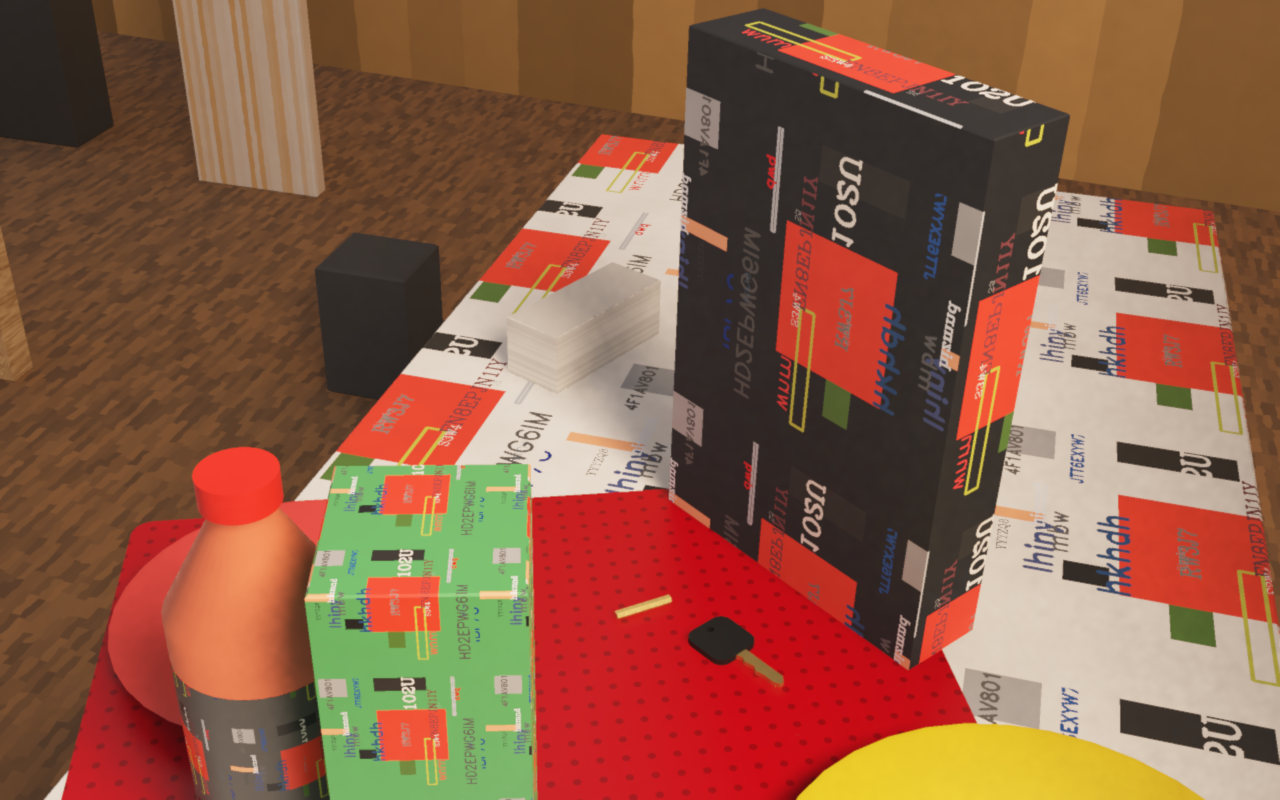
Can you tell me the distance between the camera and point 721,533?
0.80 m

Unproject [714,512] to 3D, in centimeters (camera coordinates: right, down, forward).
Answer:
(4.1, 6.3, 79.6)

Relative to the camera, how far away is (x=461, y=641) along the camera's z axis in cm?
46.1

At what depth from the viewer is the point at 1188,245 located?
3.753 feet

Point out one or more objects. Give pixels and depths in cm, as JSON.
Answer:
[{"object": "bottle", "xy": [246, 639], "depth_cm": 50.9}, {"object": "key", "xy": [730, 647], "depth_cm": 71.6}]

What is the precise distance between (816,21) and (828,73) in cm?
242.2

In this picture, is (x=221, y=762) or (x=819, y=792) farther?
(x=819, y=792)

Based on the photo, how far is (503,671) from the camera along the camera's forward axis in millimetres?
469

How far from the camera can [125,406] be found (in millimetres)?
2102

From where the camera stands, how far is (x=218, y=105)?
2707 mm

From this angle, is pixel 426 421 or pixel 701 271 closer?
pixel 701 271

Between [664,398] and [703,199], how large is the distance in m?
0.23

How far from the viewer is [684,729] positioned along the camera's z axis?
671 mm

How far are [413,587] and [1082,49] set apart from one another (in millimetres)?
2623

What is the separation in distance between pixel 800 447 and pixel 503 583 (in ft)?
0.96

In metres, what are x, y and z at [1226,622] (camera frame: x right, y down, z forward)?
(0.307, 0.117, 0.748)

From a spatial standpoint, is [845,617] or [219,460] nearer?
[219,460]

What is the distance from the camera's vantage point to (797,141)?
64.9 centimetres
